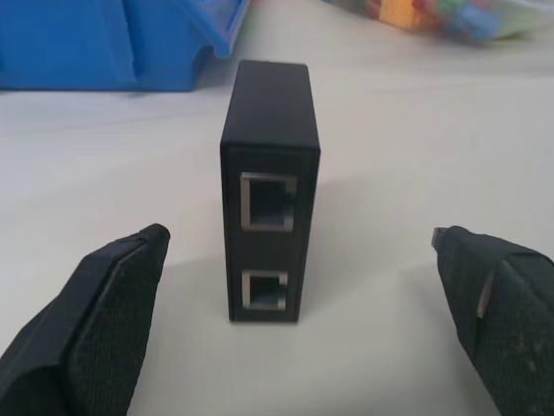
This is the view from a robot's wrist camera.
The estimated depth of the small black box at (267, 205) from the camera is 8.4 cm.
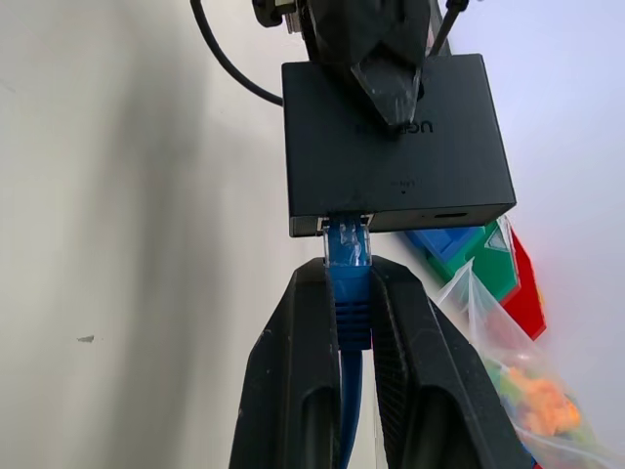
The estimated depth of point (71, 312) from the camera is 15.1 cm.
